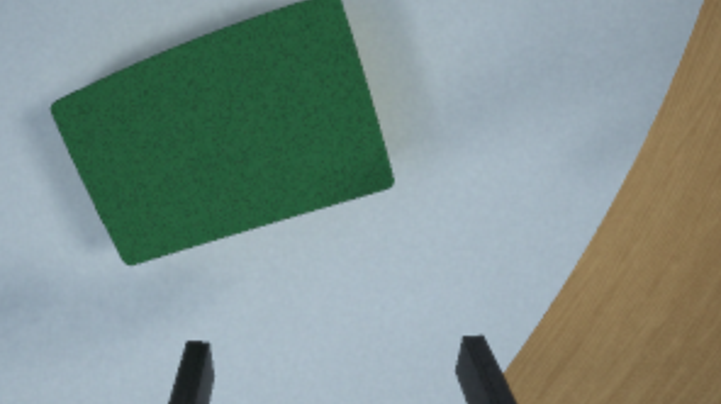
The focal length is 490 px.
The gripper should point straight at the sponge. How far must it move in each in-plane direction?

Move 3.6 centimetres to the left and 5.1 centimetres up.

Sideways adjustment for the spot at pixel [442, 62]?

Looks like 4.6 centimetres to the right.

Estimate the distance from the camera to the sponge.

The sponge sits about 16.8 centimetres away.

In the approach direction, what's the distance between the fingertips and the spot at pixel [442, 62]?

Roughly 8.6 centimetres.

